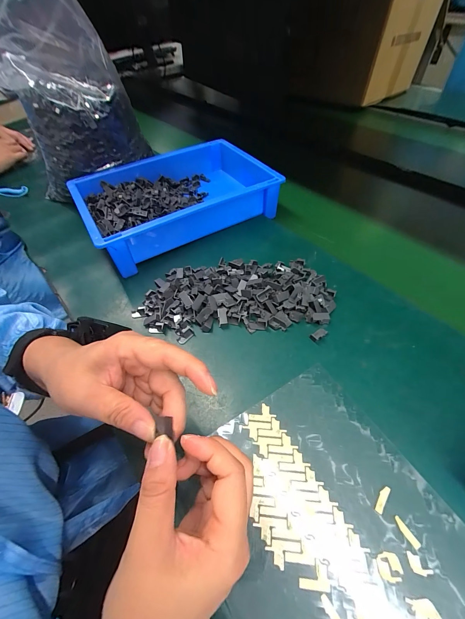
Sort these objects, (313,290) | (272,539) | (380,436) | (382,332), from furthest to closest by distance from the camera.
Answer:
(313,290)
(382,332)
(380,436)
(272,539)

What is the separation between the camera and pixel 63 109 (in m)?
0.390

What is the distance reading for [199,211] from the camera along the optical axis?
39.7 cm

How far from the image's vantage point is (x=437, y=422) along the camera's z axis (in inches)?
9.96

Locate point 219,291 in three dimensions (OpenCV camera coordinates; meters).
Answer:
(-0.017, -0.024, 0.358)

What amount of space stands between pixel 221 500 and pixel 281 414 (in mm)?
130

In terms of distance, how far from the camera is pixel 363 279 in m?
0.360

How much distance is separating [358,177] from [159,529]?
0.707m

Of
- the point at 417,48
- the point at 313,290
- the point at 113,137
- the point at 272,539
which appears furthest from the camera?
the point at 417,48

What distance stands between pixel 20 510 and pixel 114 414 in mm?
123

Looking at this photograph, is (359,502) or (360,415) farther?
(360,415)

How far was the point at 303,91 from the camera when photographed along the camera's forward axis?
961mm

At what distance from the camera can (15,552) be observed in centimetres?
17.2

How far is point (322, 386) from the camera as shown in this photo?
28.3 cm

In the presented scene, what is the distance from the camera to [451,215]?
51.3 centimetres

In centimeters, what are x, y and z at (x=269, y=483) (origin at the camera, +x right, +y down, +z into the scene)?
(3.2, 15.3, 23.5)

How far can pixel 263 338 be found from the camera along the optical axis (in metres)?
0.323

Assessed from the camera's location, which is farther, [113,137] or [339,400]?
[113,137]

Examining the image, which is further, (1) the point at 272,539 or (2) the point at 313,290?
(2) the point at 313,290

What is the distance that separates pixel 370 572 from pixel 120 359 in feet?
0.787

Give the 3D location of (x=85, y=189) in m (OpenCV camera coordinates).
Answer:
(-0.251, -0.206, 0.459)

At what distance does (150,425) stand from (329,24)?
101.3 centimetres

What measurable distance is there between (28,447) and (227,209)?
1.227 feet
